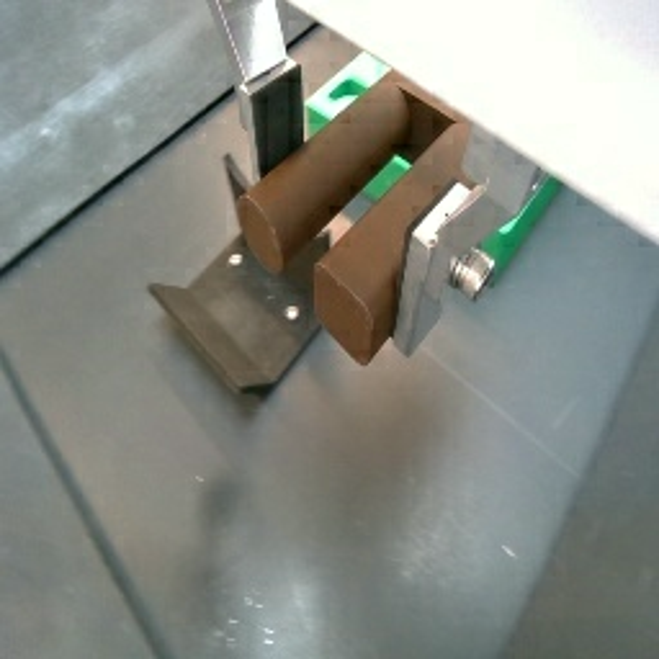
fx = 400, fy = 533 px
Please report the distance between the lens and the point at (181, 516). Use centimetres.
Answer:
The camera is 28.9 centimetres from the point at (181, 516).
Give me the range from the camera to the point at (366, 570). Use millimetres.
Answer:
That's 264 millimetres.
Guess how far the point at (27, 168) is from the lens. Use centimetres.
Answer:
About 42.1 centimetres from the camera.
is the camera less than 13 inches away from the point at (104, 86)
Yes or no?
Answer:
no
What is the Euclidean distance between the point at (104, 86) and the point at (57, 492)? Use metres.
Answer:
Estimated: 0.346 metres.
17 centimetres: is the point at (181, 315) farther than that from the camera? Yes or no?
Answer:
yes
